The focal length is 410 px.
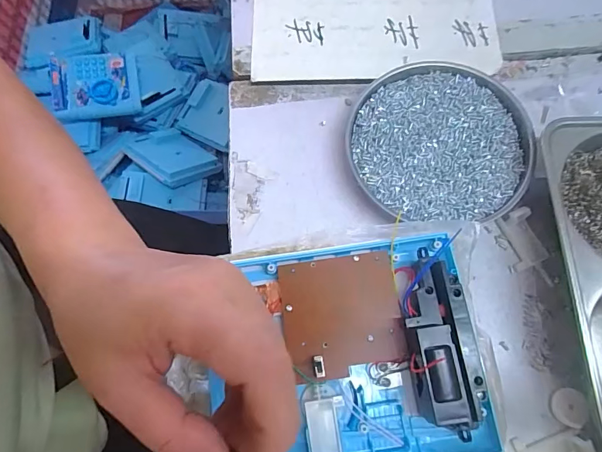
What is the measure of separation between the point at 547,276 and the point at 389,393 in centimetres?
14.7

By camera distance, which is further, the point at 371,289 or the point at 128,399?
the point at 371,289

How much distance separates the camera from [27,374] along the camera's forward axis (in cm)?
25.6

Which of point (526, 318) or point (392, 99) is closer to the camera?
point (526, 318)

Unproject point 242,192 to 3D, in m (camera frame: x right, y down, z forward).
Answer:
(-0.047, -0.027, 0.323)

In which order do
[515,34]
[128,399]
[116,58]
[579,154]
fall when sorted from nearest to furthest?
[128,399] < [579,154] < [515,34] < [116,58]

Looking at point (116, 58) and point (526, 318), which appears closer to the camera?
point (526, 318)

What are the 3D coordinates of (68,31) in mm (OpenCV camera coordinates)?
(-532, -445, 932)

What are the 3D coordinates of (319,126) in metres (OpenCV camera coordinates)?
(0.015, -0.084, 0.340)

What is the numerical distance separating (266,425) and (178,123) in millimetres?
824

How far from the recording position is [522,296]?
0.967ft

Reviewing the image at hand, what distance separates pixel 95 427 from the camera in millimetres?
313

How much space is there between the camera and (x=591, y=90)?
340 millimetres

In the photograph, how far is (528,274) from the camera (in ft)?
0.973

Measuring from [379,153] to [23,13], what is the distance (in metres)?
1.052

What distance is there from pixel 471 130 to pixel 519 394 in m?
0.192

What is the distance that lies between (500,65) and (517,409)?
0.888 ft

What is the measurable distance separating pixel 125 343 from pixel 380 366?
156 mm

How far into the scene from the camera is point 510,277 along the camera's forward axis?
299 millimetres

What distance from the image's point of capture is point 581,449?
25.4cm

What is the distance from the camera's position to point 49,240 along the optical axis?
0.198 meters

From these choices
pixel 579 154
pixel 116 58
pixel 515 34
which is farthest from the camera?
pixel 116 58

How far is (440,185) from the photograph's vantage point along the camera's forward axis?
304 mm
